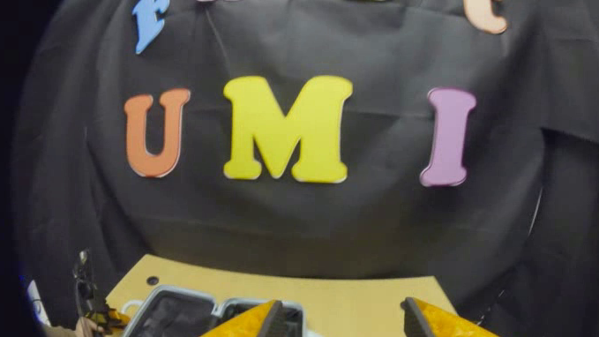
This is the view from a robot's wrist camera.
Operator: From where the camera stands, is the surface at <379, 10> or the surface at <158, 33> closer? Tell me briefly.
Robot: The surface at <379, 10>, by the look of it.
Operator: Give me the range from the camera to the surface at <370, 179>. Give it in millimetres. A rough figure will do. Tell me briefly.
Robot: I'd say 768 millimeters.
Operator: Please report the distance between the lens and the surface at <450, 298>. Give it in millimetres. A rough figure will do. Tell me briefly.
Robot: Roughly 829 millimeters.
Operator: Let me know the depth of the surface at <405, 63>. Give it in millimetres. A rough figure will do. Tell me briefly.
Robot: About 709 millimeters.
